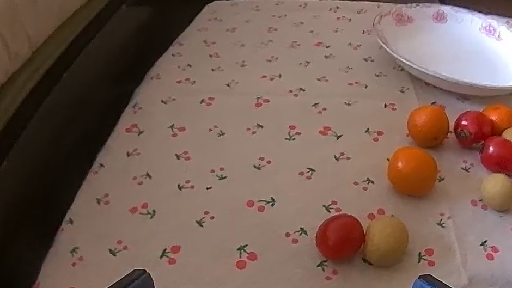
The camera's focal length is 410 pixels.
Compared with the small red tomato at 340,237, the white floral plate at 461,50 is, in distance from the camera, farther.
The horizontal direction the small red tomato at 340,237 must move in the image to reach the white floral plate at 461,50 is right.
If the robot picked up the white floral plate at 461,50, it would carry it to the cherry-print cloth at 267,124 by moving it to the left in the frame.
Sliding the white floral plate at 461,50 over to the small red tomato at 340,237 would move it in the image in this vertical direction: down.
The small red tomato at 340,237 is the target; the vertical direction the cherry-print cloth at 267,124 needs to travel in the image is down.
